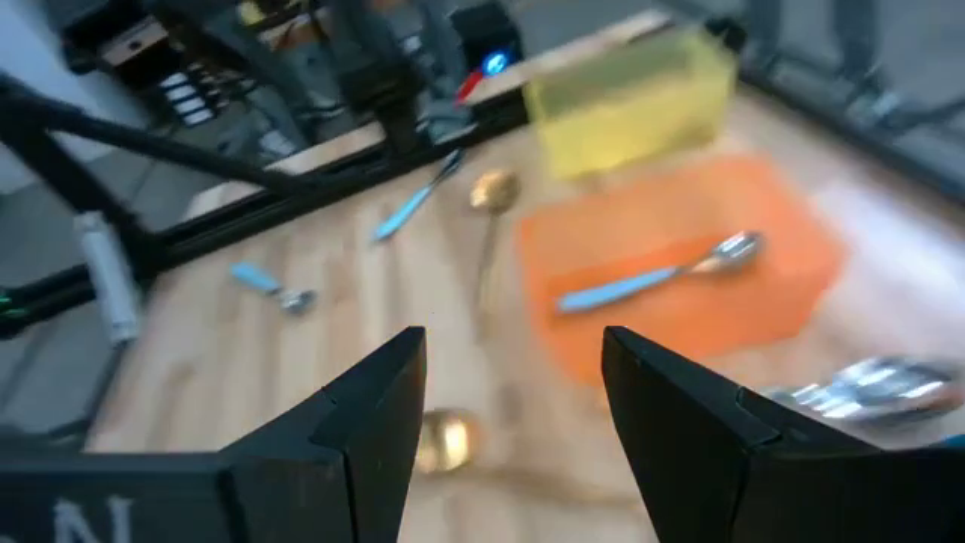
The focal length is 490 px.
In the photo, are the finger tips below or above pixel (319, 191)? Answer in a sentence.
The finger tips appear below pixel (319, 191) in the photo.
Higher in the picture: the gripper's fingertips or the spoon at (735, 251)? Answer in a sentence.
In the picture, the spoon at (735, 251) appears higher than the gripper's fingertips.
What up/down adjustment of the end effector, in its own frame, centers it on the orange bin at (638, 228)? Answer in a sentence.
Shift 5.8 cm down.
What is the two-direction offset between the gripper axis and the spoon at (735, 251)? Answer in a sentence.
Go 17.6 cm right and 5.9 cm down.
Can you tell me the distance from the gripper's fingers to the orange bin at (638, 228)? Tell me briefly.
32.7 cm from the fingertips.
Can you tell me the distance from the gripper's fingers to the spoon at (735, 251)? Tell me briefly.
30.7 cm from the fingertips.
